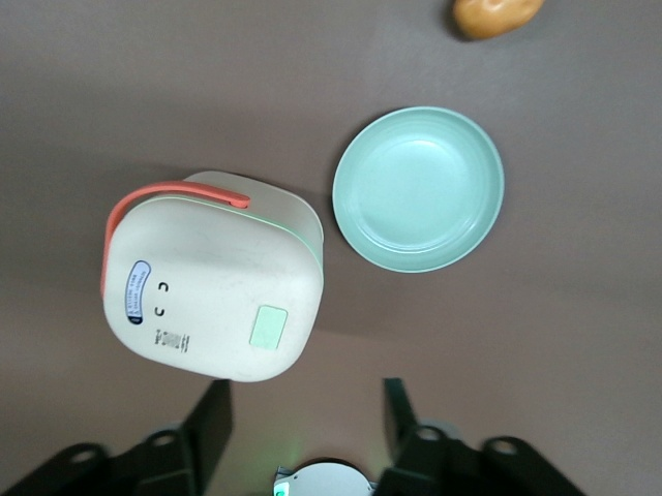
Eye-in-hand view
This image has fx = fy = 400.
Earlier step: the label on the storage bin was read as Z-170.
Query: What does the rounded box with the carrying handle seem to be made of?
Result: Plastic, by the look of it
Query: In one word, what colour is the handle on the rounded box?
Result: Red
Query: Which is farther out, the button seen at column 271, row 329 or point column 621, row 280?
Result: Point column 621, row 280
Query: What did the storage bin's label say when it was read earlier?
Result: Z-170
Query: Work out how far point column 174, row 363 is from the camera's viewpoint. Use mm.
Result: 371 millimeters
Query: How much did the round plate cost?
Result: Can't tell from the photo
